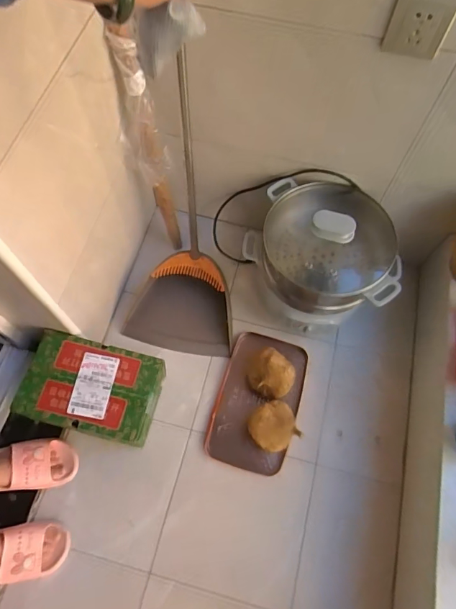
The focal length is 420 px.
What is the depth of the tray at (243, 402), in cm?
100.3
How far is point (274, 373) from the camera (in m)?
0.950
